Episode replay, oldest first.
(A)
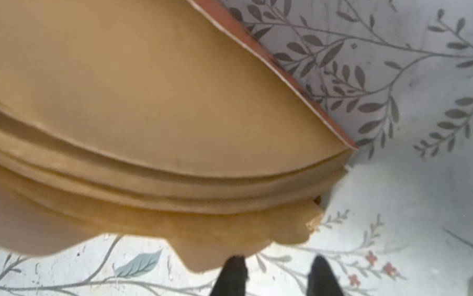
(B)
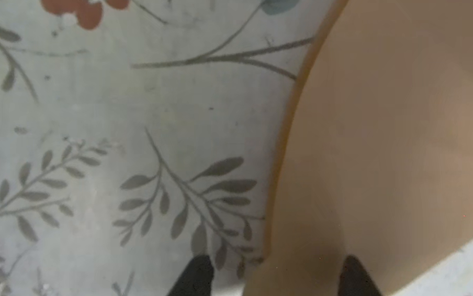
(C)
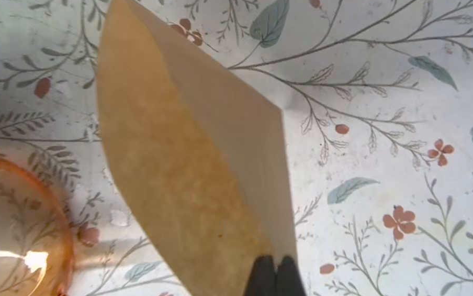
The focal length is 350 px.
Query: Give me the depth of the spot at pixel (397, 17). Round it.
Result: 19 centimeters
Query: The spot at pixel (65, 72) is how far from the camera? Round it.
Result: 20 centimeters
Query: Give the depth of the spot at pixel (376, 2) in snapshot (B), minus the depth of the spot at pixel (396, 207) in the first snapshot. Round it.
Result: -4 centimeters
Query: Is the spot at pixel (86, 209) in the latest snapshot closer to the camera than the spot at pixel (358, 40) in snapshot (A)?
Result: no
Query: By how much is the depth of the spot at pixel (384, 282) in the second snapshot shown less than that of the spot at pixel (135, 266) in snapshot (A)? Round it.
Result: 7 centimeters
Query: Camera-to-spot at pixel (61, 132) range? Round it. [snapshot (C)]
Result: 21 centimeters
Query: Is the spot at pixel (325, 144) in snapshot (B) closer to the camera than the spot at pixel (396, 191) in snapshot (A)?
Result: yes
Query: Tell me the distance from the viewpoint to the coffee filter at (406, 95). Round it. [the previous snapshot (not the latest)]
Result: 10 centimeters
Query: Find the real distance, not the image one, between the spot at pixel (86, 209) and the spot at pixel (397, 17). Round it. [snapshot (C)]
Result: 20 centimeters
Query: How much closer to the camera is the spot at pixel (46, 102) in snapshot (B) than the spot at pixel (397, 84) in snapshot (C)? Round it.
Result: 10 centimeters
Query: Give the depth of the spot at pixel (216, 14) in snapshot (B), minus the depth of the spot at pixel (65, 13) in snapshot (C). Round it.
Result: -11 centimeters
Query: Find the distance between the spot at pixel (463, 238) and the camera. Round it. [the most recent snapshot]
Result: 21 centimeters
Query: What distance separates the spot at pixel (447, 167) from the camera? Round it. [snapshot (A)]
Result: 12 centimeters
